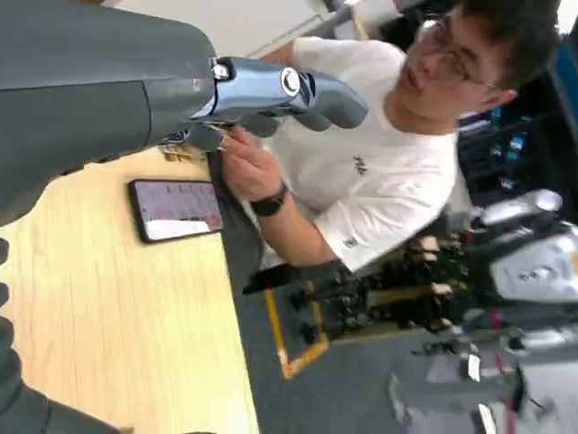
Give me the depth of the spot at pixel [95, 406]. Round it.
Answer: 36cm.
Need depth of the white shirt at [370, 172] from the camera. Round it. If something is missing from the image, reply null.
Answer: About 69cm.
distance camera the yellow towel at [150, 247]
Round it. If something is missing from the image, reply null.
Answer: null
